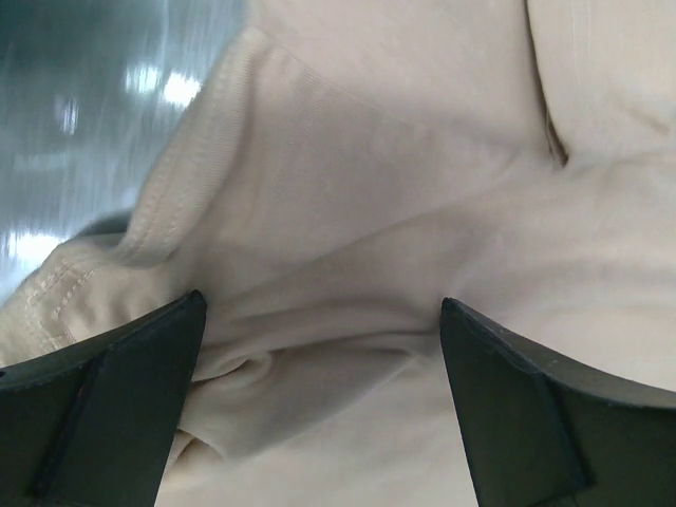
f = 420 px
[INFO] fingers to the tan fabric at x=606, y=62 forward along the gripper's pointing direction: 6 cm
[INFO] axial distance tip to the cloth at x=357, y=173: 3 cm
[INFO] the cloth at x=357, y=173 side relative to gripper (left/right): Right
[INFO] L/R of the tan fabric at x=606, y=62 w.r.t. gripper: Right
